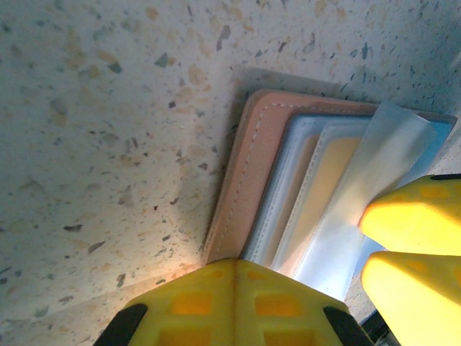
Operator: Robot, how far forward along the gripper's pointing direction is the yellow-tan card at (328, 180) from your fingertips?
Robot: The yellow-tan card at (328, 180) is 16 millimeters ahead.
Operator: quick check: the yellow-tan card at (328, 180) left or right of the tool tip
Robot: The answer is right.
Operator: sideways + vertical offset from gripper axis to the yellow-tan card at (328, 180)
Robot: Go 31 millimeters to the right and 28 millimeters up.
